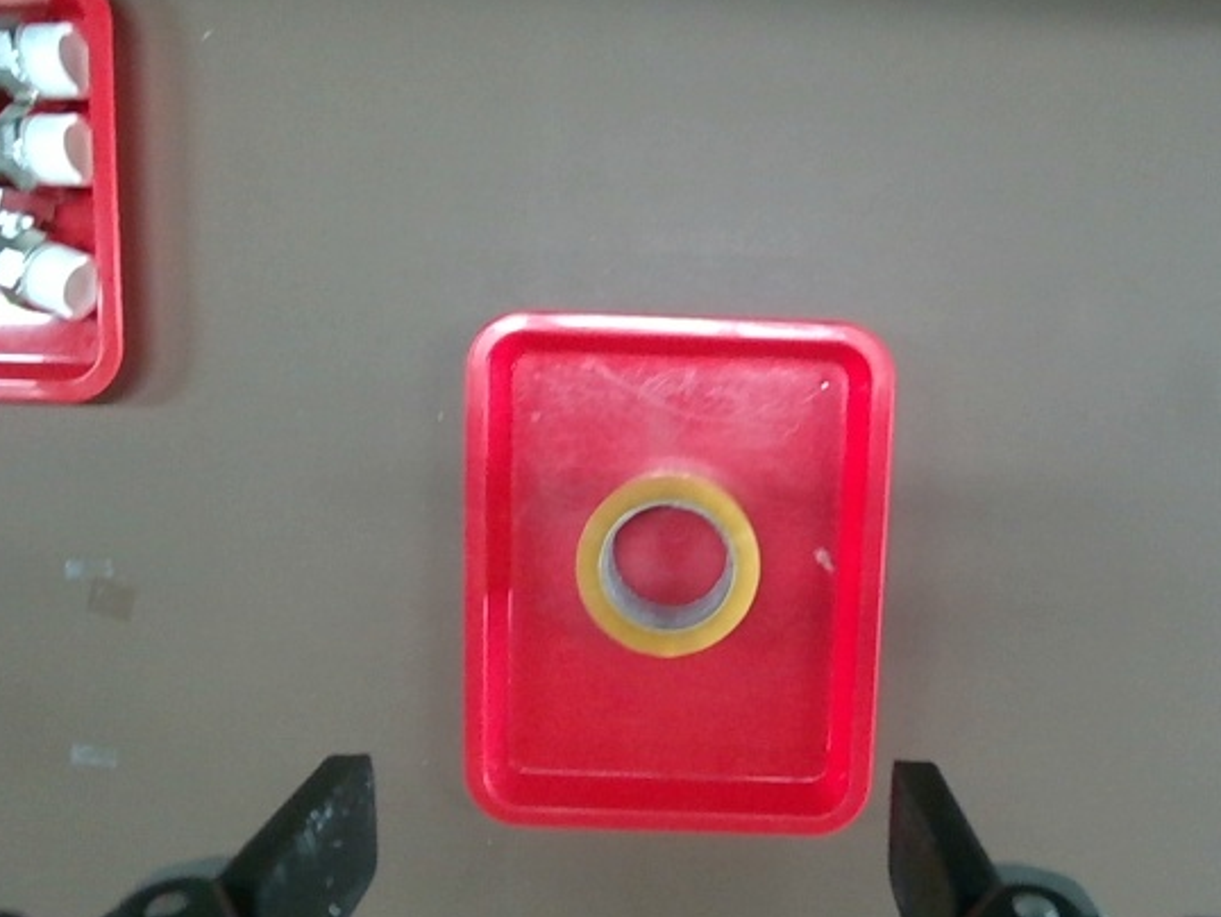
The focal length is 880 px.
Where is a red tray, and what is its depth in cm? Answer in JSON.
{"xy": [743, 736], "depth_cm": 59.5}
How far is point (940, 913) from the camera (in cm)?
11.9
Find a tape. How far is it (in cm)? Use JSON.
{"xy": [652, 627], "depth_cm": 54.4}
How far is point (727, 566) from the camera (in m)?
0.56
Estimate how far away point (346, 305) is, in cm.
56.9
